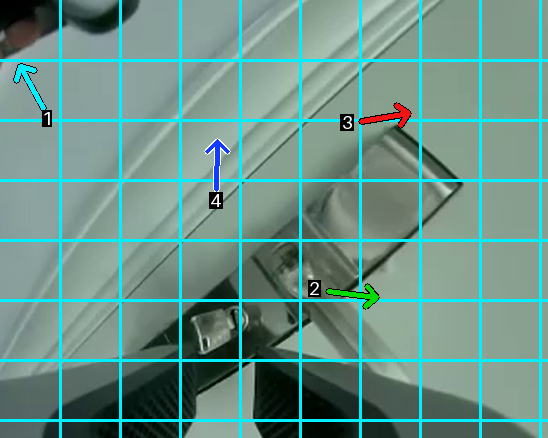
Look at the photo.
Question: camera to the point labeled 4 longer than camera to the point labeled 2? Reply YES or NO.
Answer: YES

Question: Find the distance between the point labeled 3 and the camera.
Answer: 19.3 centimeters

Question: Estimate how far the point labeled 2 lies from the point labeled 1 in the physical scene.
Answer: 55.7 centimeters

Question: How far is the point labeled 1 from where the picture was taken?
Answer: 24.2 centimeters

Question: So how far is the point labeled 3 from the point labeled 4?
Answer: 16.6 centimeters

